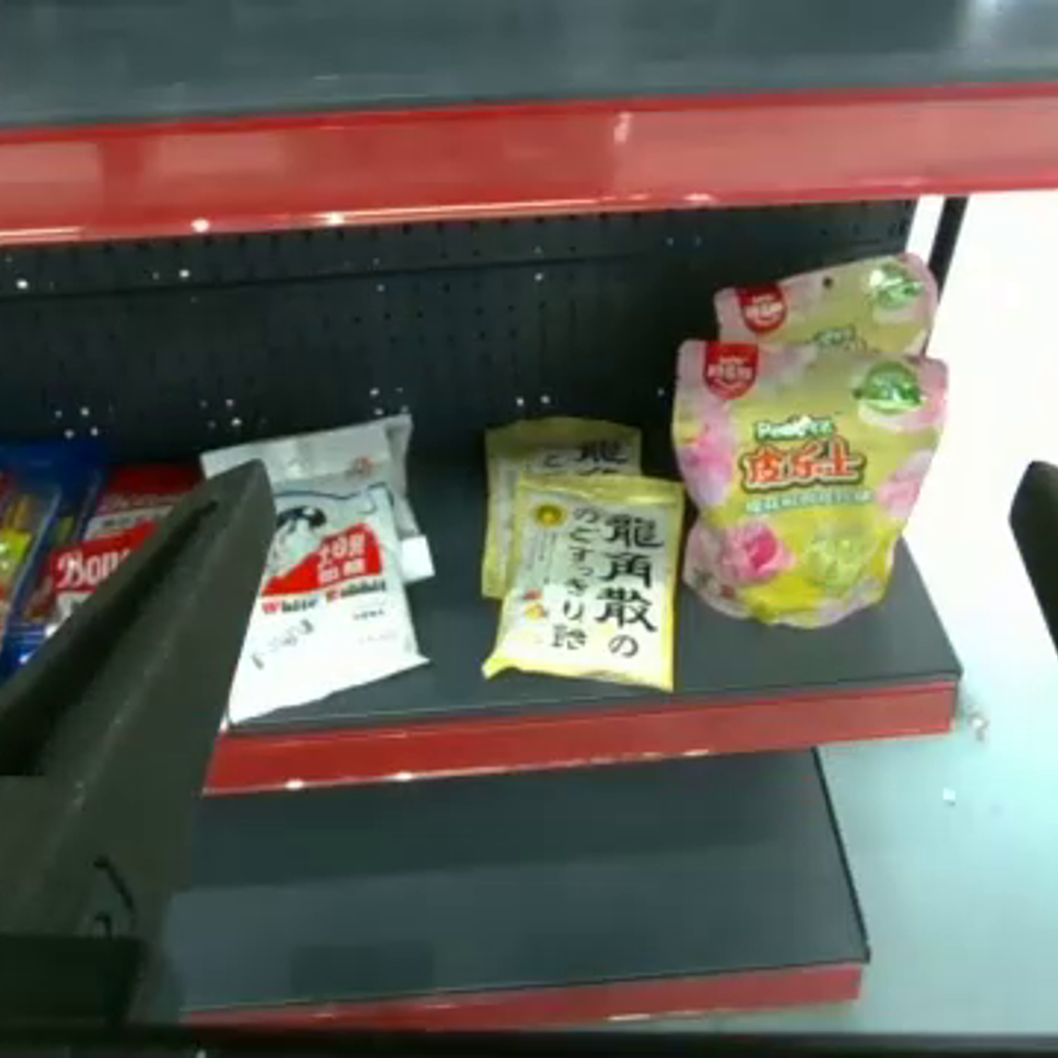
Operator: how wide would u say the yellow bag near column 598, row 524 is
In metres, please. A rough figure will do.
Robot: 0.12 metres
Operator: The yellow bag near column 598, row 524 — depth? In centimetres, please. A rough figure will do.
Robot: 74 centimetres
